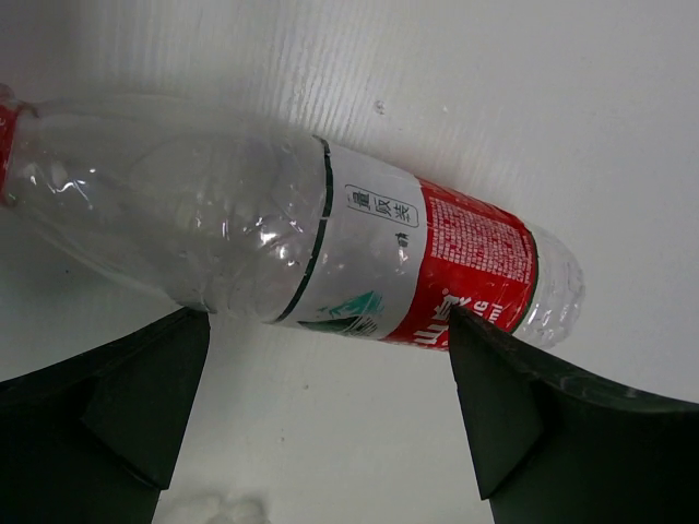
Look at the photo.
Query: The spot at pixel x=512, y=341 — depth?
Result: I'd say 0.106 m.
Query: Of the spot at pixel x=174, y=379 and the spot at pixel x=378, y=350, which has the smaller depth?
Result: the spot at pixel x=174, y=379
Query: Distance between the spot at pixel x=174, y=379 and the spot at pixel x=583, y=452 please
Result: ~0.100 m
Query: Determine whether the spot at pixel x=480, y=340 is positioned farther from the camera than the spot at pixel x=583, y=452.
Result: Yes.
Query: So how far away from us is the spot at pixel x=217, y=298 in this picture?
Result: It's roughly 0.120 m from the lens.
